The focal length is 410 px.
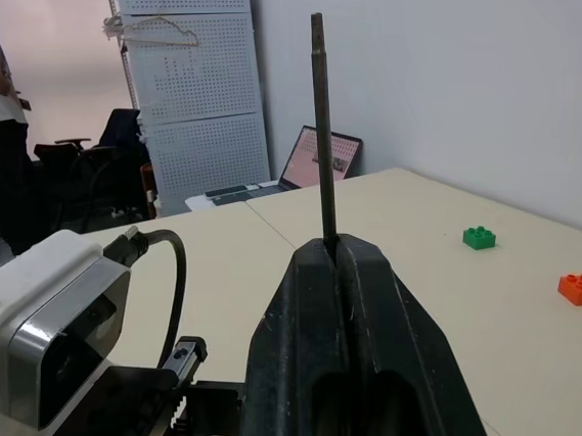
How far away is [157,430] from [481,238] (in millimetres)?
507

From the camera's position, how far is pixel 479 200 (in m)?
0.710

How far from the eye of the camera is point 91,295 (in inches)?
4.64

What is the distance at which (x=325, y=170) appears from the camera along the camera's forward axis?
9.7 cm

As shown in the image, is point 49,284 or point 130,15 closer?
point 49,284

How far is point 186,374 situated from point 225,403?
0.020 meters

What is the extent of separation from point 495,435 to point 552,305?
194 millimetres

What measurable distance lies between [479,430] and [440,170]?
2.744 feet

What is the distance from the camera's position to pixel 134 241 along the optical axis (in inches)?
6.35

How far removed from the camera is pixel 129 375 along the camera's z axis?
0.148m

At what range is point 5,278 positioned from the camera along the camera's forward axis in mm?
109

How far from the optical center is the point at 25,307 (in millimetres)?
106

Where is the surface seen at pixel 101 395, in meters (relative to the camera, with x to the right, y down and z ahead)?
(-0.066, 0.062, 0.138)

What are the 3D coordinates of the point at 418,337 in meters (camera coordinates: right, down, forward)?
(0.020, 0.019, 0.064)

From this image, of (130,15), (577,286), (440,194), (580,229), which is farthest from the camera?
(130,15)

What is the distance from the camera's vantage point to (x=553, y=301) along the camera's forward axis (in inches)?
16.87

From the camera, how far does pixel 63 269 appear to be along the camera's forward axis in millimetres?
118

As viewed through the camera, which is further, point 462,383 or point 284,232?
point 284,232

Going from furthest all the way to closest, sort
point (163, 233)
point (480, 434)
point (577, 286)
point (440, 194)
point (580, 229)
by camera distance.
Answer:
point (440, 194), point (580, 229), point (577, 286), point (163, 233), point (480, 434)

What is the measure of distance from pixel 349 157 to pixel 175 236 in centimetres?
94.4

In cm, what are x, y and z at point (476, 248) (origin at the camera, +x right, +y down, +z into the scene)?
(25.2, 4.2, 54.6)

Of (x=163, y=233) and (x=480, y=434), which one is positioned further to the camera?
(x=163, y=233)
